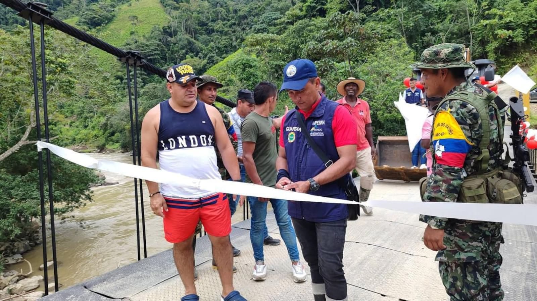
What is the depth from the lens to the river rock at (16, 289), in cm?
799.6
